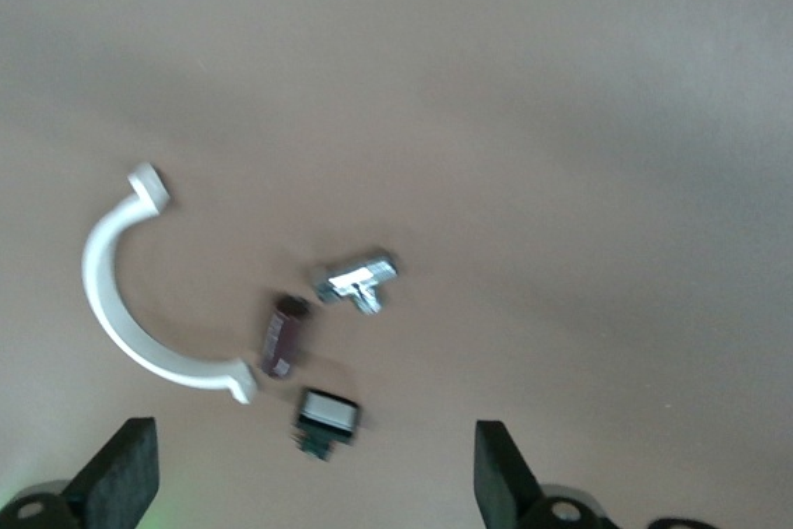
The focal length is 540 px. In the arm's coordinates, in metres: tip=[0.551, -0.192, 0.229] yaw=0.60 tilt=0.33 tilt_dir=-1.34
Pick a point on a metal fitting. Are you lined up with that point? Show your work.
Metal fitting: at (360, 280)
Spot straight below the gripper: (375, 204)
Offset right in the image ≈ -0.009 m
Offset up in the image ≈ -0.051 m
Image right, in the arm's axes = (cos(yaw), sin(yaw)) = (cos(0.60), sin(0.60)) = (0.825, 0.565)
Image up, in the arm's axes = (-sin(yaw), cos(yaw)) = (-0.565, 0.825)
Move = offset right · image right + offset up · image up = -0.009 · (0.825, 0.565) + (-0.051) · (-0.565, 0.825) = (0.021, -0.047) m
Target = tip + move = (0.551, -0.192) + (0.021, -0.047) = (0.572, -0.239) m
Distance to move = √(0.021² + (-0.047)²) = 0.051 m
Lined up (within 0.02 m)? 0.051 ≥ 0.02, so no
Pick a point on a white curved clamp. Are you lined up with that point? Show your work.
White curved clamp: at (123, 309)
Spot straight below the gripper: (375, 204)
Offset right in the image ≈ -0.205 m
Offset up in the image ≈ -0.096 m
Image right, in the arm's axes = (cos(yaw), sin(yaw)) = (cos(0.60), sin(0.60)) = (0.825, 0.565)
Image up, in the arm's axes = (-sin(yaw), cos(yaw)) = (-0.565, 0.825)
Move = offset right · image right + offset up · image up = -0.205 · (0.825, 0.565) + (-0.096) · (-0.565, 0.825) = (-0.115, -0.195) m
Target = tip + move = (0.551, -0.192) + (-0.115, -0.195) = (0.436, -0.387) m
Distance to move = √((-0.115)² + (-0.195)²) = 0.226 m
Lined up (within 0.02 m)? 0.226 ≥ 0.02, so no
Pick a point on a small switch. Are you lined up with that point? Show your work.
Small switch: at (329, 419)
Spot straight below the gripper: (375, 204)
Offset right in the image ≈ -0.035 m
Offset up in the image ≈ -0.176 m
Image right, in the arm's axes = (cos(yaw), sin(yaw)) = (cos(0.60), sin(0.60)) = (0.825, 0.565)
Image up, in the arm's axes = (-sin(yaw), cos(yaw)) = (-0.565, 0.825)
Move = offset right · image right + offset up · image up = -0.035 · (0.825, 0.565) + (-0.176) · (-0.565, 0.825) = (0.071, -0.165) m
Target = tip + move = (0.551, -0.192) + (0.071, -0.165) = (0.622, -0.357) m
Distance to move = √(0.071² + (-0.165)²) = 0.180 m
Lined up (within 0.02 m)? 0.180 ≥ 0.02, so no
